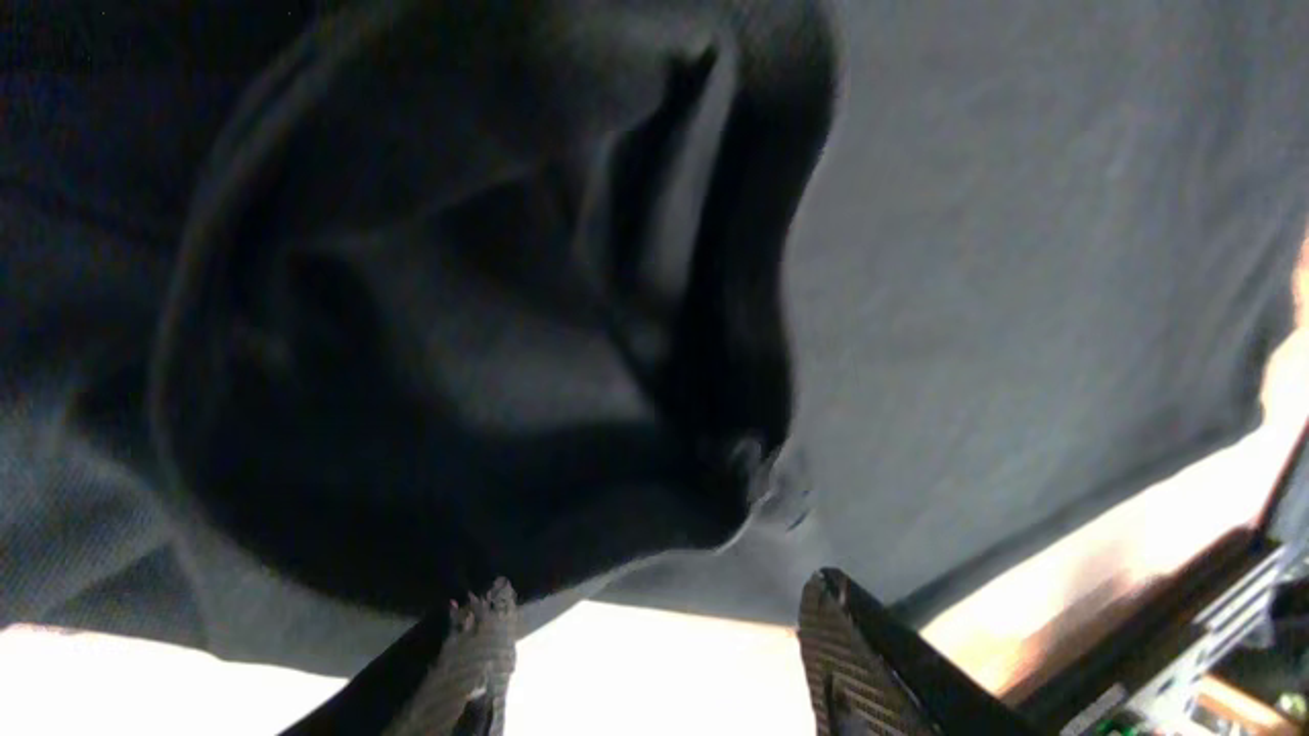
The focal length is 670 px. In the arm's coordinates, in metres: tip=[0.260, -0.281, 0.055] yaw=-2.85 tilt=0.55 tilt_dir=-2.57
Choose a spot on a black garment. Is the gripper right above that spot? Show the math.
Black garment: at (471, 379)
Spot straight below the gripper: (512, 447)
Gap right in the image ≈ -0.007 m
Gap up in the image ≈ 0.017 m
Image right, in the arm's axes = (cos(yaw), sin(yaw)) = (cos(-2.85), sin(-2.85)) = (-0.958, -0.287)
Image up, in the arm's axes = (-sin(yaw), cos(yaw)) = (0.287, -0.958)
Move = gap right × image right + gap up × image up = -0.007 × (-0.958, -0.287) + 0.017 × (0.287, -0.958) = (0.012, -0.014) m
Target = tip + move = (0.260, -0.281) + (0.012, -0.014) = (0.272, -0.295) m
Distance to move = √(0.012² + (-0.014)²) = 0.018 m
Lined up (within 0.02 m)? 0.018 < 0.02, so yes
